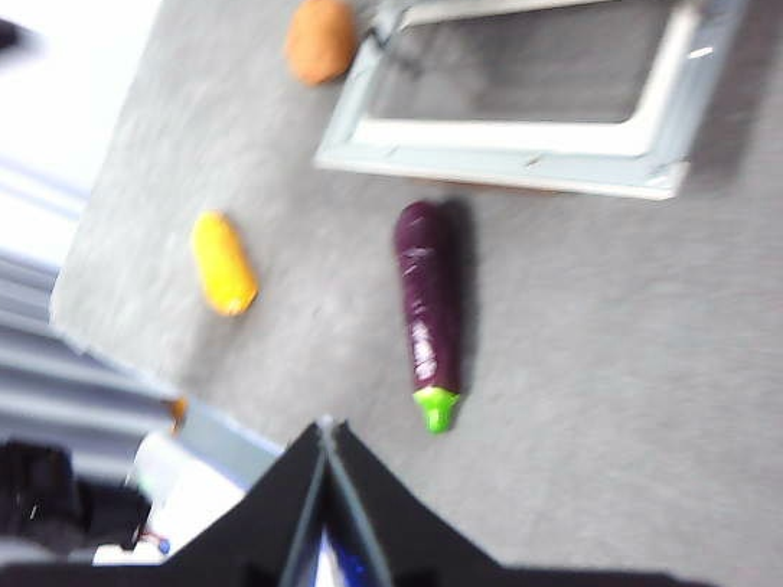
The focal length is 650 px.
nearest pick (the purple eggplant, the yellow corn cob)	the purple eggplant
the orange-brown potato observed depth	58.8 cm
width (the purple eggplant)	3.9 cm
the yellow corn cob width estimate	4.6 cm
